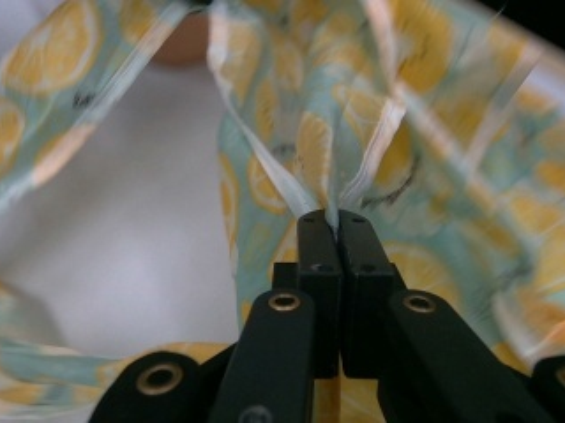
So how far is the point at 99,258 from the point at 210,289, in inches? 2.3 in
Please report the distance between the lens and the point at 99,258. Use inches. 7.6 in
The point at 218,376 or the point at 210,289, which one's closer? the point at 218,376
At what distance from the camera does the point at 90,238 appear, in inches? 7.8 in
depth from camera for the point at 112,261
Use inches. 7.6 in
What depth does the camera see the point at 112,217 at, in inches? 8.1 in
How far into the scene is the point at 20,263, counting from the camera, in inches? 7.5 in
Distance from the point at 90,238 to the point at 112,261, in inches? 0.7 in
